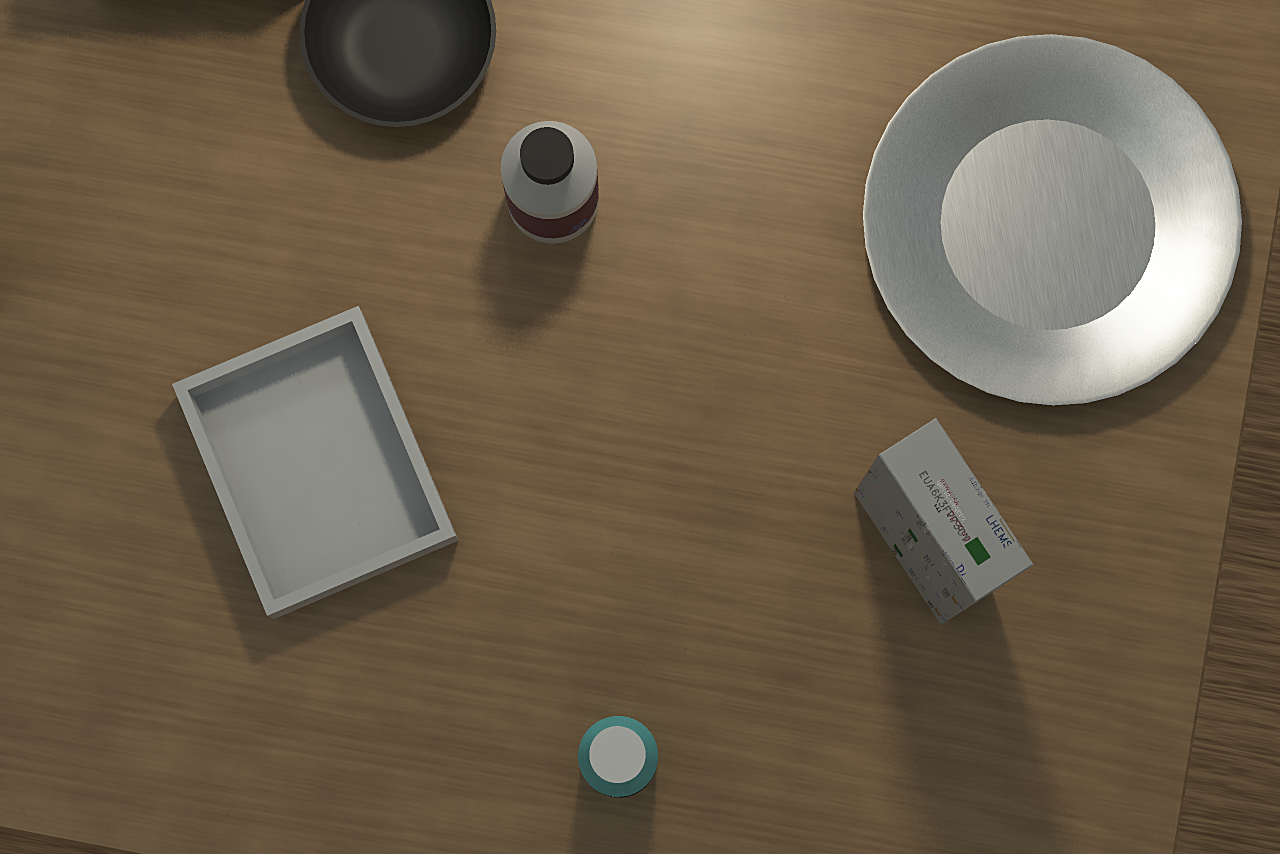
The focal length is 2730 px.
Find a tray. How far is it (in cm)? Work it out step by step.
Position in the image: (314, 462)
Opposite edges: (264, 345), (364, 580)
Span in the image = sqrt((364 - 264)^2 + (580 - 345)^2) = 255 px
Actual span ≈ 15.0 cm
Distance from the camera = focal length * actual span / span in the image = 2730 * 15.0 / 255 = 160.6 cm
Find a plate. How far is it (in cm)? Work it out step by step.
Position in the image: (1052, 219)
Opposite edges: (919, 86), (1185, 352)
Span in the image = sqrt((1185 - 919)^2 + (352 - 86)^2) = 376 px
Actual span ≈ 22.2 cm
Distance from the camera = focal length * actual span / span in the image = 2730 * 22.2 / 376 = 161.2 cm
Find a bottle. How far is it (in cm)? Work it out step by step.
Position in the image: (550, 181)
Opposite edges: (503, 185), (597, 178)
Span in the image = sqrt((597 - 503)^2 + (185 - 178)^2) = 94 px
Actual span ≈ 5.4 cm
Distance from the camera = focal length * actual span / span in the image = 2730 * 5.4 / 94 = 156.8 cm
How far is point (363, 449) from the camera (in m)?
1.608
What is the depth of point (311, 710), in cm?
158.9
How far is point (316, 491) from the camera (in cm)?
160.4
